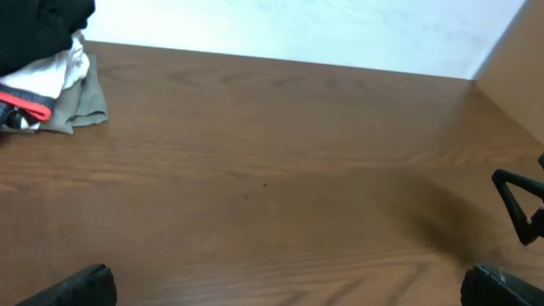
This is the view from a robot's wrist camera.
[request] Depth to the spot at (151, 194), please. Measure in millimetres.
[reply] Approximately 461 millimetres
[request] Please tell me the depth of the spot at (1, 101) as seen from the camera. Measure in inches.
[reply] Approximately 16.5 inches
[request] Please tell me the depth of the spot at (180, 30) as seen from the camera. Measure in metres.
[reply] Approximately 0.713 metres
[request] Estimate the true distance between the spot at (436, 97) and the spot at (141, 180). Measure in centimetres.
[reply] Approximately 75.1 centimetres
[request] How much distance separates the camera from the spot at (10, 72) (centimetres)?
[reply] Approximately 41.1 centimetres
